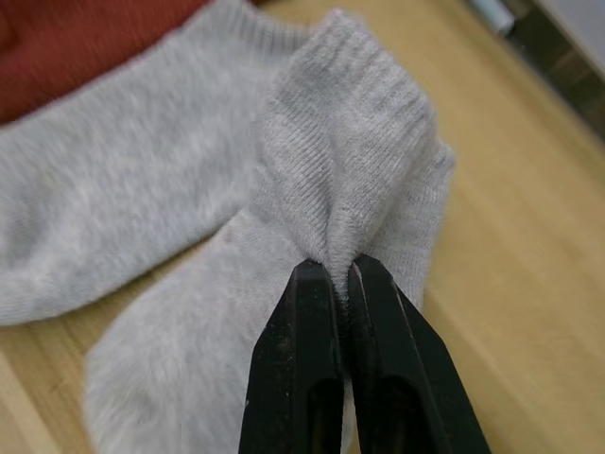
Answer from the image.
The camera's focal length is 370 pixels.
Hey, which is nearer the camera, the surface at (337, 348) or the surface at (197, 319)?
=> Measured from the camera, the closer of the surface at (337, 348) and the surface at (197, 319) is the surface at (337, 348).
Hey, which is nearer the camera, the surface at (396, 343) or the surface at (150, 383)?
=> Measured from the camera, the closer of the surface at (396, 343) and the surface at (150, 383) is the surface at (396, 343).
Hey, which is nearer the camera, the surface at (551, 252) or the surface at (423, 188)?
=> Measured from the camera, the closer of the surface at (551, 252) and the surface at (423, 188) is the surface at (423, 188).
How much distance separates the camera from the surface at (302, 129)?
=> The surface at (302, 129) lies at roughly 10.4 cm from the camera.
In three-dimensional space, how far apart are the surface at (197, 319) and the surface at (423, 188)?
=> The vector from the surface at (197, 319) to the surface at (423, 188) has a length of 7.8 cm.
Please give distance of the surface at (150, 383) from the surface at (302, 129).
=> The direct distance between the surface at (150, 383) and the surface at (302, 129) works out to 8.3 cm.
